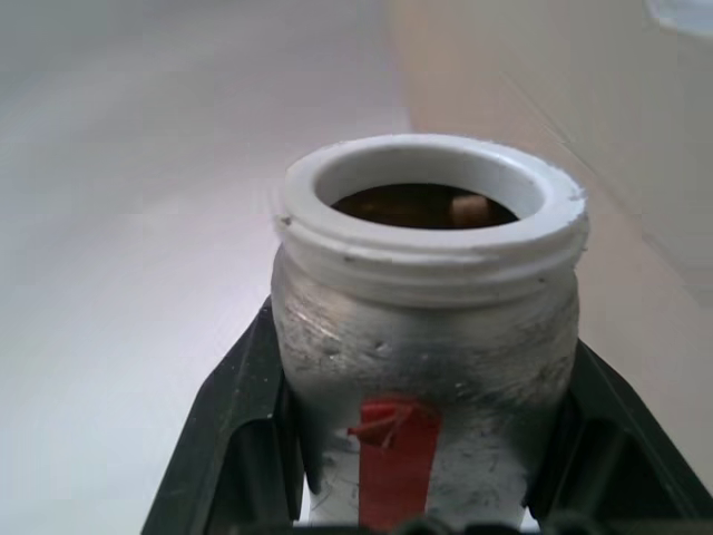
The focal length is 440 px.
Prompt: How far back from the lens is the jar at column 426, row 334? Give it in inches. Reply in plain English.
Response: 2.1in from the camera.

Prompt: If I drew a straight line from the jar at column 426, row 334 to the spot at column 545, row 448, how long would it be? Give it in inches. Reply in plain English.
Response: Roughly 1.2in.

Prompt: I need to know if the spot at column 609, row 377 is closer than 2in to the camera.
Response: No

Prompt: Tell me the distance from the viewpoint to the spot at column 547, row 475. Give it in inches. Reply in plain English.
Response: The spot at column 547, row 475 sits about 2.7in away.

Prompt: Report the depth value at the spot at column 593, row 425. Give it in inches. Reply in plain English.
Response: Roughly 2.4in from the viewpoint.

Prompt: Camera-to-spot at column 280, row 485 range? Give it in inches. Reply in plain English.
Response: It's about 2.6in away.

